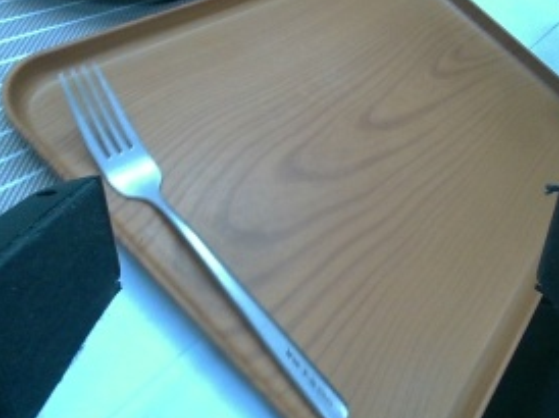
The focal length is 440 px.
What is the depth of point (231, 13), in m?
0.284
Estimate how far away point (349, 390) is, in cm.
19.4
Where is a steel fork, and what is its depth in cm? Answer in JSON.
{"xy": [202, 253], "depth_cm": 19.8}
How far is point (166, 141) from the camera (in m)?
0.222
